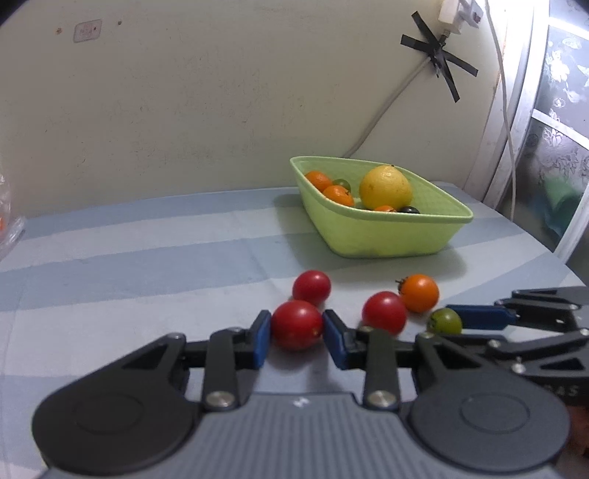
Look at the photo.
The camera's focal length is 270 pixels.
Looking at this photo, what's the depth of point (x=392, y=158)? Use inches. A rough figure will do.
~18 in
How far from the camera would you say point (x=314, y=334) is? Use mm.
~145 mm
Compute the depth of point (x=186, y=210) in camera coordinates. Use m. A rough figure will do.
~0.29 m
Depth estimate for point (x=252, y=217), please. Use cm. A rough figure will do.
~29 cm
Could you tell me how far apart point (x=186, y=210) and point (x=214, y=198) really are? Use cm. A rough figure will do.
~5 cm
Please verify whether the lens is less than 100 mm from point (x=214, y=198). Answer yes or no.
no
